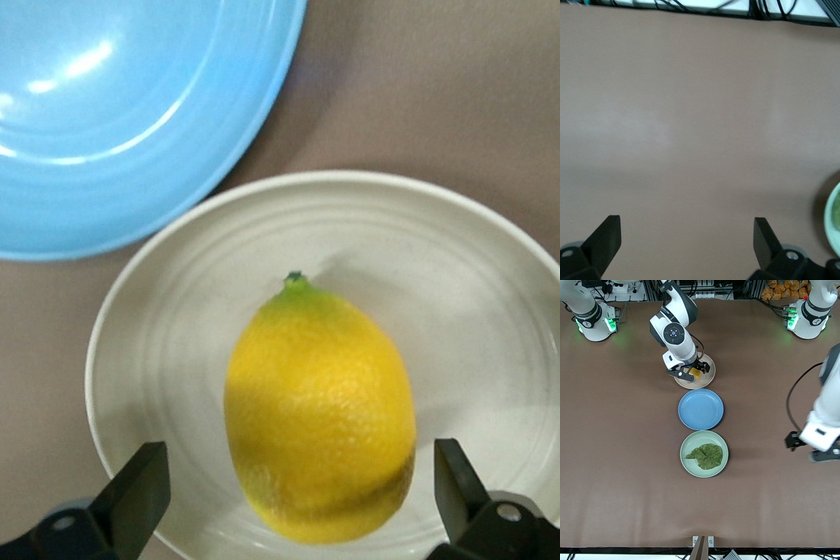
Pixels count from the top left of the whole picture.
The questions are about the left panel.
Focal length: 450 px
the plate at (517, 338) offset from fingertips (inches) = 3.2 to the right, 1.5 up, 0.4 forward
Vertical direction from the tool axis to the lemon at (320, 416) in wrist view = up
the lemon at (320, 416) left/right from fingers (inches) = 0.3 to the right
